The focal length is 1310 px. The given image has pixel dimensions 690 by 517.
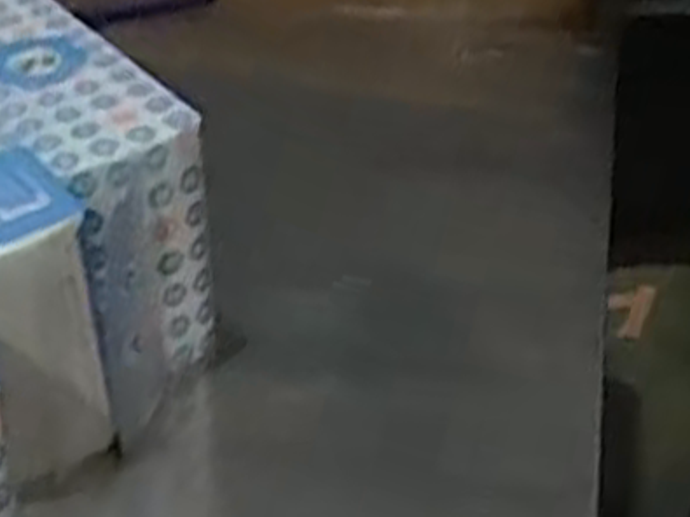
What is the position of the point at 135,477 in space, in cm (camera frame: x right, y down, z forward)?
(-11.9, 12.4, 73.0)

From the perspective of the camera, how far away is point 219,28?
1274mm

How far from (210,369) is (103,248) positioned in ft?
0.440

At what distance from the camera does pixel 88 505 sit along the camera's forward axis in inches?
27.75

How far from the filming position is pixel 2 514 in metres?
0.557

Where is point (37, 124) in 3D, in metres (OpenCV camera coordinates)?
(-0.165, -0.072, 0.701)

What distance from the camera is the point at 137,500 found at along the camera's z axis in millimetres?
727

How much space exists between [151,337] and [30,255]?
0.502 ft

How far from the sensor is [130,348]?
73.0 centimetres

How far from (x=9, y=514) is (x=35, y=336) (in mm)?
112

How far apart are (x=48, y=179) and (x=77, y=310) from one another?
0.224 feet

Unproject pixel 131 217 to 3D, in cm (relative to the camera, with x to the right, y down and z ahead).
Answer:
(-11.5, -2.2, 70.2)

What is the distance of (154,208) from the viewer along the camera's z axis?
2.342 feet

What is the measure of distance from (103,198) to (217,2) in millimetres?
571

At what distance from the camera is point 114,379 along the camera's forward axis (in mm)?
715

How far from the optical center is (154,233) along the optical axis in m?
0.720

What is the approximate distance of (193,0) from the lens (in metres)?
1.191
